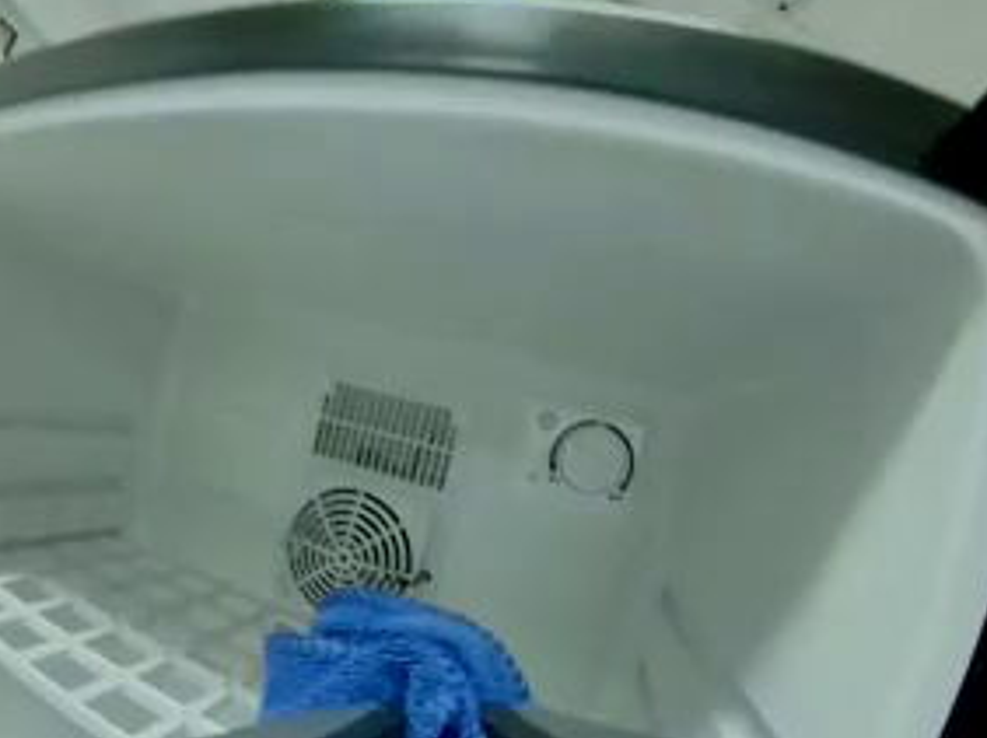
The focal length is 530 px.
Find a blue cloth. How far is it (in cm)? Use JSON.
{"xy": [362, 655], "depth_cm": 12.1}
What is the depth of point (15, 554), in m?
0.258
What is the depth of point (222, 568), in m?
0.337
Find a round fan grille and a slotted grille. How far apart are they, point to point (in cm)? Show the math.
Round fan grille: at (348, 536), depth ≈ 30.5 cm
Slotted grille: at (393, 435), depth ≈ 31.3 cm
Offset across the image ≈ 6.5 cm
Depth offset = 31.3 - 30.5 = 0.8 cm
Straight-line distance = √(offset across the image² + depth offset²) = √(6.5² + 0.8²) = 6.5 cm
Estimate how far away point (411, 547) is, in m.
0.301
